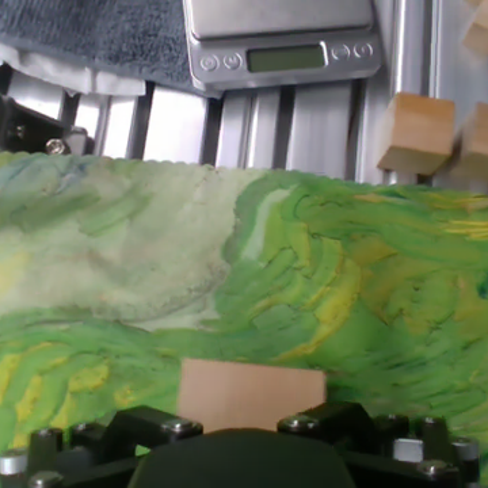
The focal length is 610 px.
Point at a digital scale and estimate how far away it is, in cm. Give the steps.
Position in the image: (266, 42)
Edges: (189, 45), (380, 45)
Size in pixels = 380 - 189 = 191 px
Real size: about 10.6 cm
Distance from the camera = focal length * real size / size in pixels = 610 * 10.6 / 191 = 33.9 cm
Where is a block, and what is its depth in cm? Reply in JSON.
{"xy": [236, 395], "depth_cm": 24.5}
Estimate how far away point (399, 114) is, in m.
0.317
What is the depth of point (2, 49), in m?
0.329
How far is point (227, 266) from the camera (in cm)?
31.9
